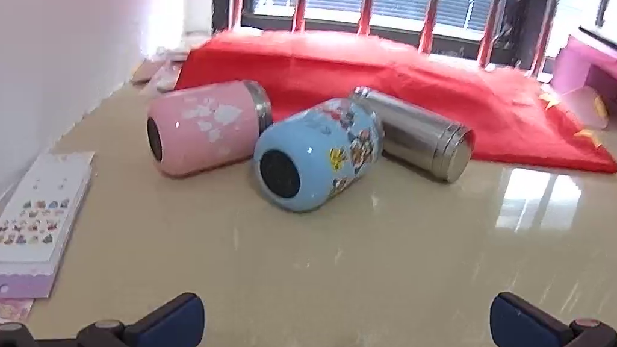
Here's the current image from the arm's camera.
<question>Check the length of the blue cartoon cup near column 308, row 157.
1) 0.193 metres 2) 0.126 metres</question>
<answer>2</answer>
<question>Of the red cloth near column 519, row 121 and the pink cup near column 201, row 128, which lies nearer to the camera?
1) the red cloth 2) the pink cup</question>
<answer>2</answer>
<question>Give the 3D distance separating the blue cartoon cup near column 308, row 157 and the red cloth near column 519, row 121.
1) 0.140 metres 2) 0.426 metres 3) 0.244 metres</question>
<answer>2</answer>
